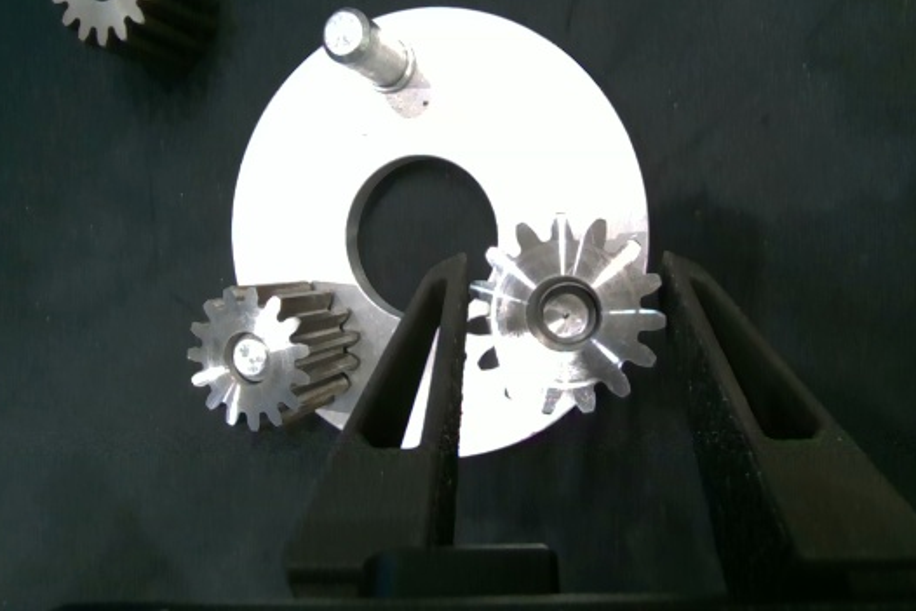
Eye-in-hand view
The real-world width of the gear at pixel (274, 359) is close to 4 cm.
